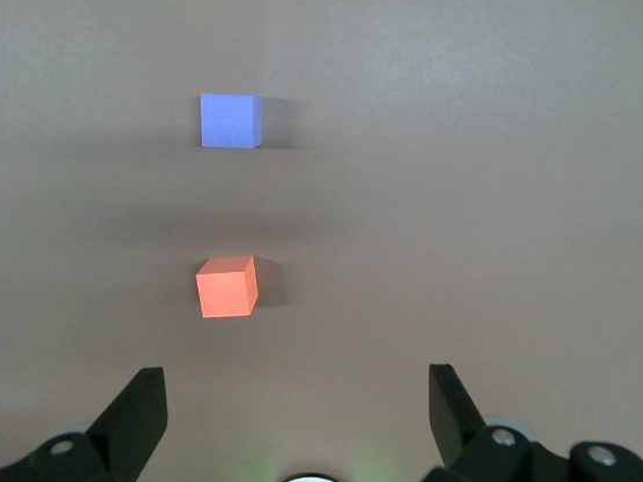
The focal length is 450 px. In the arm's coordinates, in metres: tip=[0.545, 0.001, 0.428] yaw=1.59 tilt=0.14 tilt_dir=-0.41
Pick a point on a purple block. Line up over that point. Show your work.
Purple block: at (231, 121)
Spot straight below the gripper: (334, 178)
Offset right in the image ~ -0.114 m
Offset up in the image ~ 0.076 m
Image right, in the arm's axes = (cos(yaw), sin(yaw)) = (cos(1.59), sin(1.59)) = (-0.019, 1.000)
Image up, in the arm's axes = (-sin(yaw), cos(yaw)) = (-1.000, -0.019)
Move = offset right * image right + offset up * image up = -0.114 * (-0.019, 1.000) + 0.076 * (-1.000, -0.019) = (-0.074, -0.115) m
Goal = tip + move = (0.545, 0.001) + (-0.074, -0.115) = (0.471, -0.114) m
Length of the move = sqrt((-0.074)**2 + (-0.115)**2) = 0.137 m
Lined up before the move (within 0.02 m)? 0.137 >= 0.02, so no
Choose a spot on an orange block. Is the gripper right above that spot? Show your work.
Orange block: at (227, 287)
Spot straight below the gripper: (334, 178)
Offset right in the image ~ -0.132 m
Offset up in the image ~ -0.129 m
Image right, in the arm's axes = (cos(yaw), sin(yaw)) = (cos(1.59), sin(1.59)) = (-0.019, 1.000)
Image up, in the arm's axes = (-sin(yaw), cos(yaw)) = (-1.000, -0.019)
Move = offset right * image right + offset up * image up = -0.132 * (-0.019, 1.000) + (-0.129) * (-1.000, -0.019) = (0.132, -0.130) m
Goal = tip + move = (0.545, 0.001) + (0.132, -0.130) = (0.677, -0.129) m
Length of the move = sqrt(0.132**2 + (-0.130)**2) = 0.185 m
Lined up (within 0.02 m)? 0.185 >= 0.02, so no
